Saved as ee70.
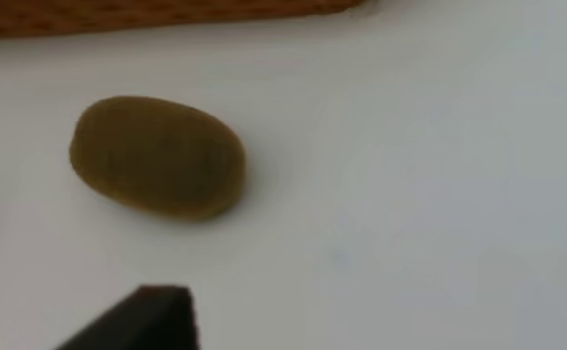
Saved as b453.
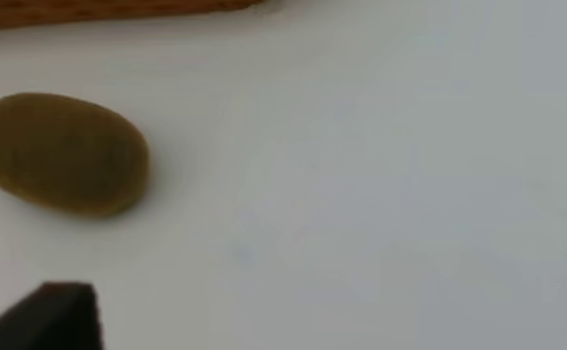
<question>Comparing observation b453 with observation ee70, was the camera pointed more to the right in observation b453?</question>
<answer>yes</answer>
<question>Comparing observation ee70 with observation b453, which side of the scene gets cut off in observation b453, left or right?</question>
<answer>left</answer>
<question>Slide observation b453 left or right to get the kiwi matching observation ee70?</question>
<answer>right</answer>
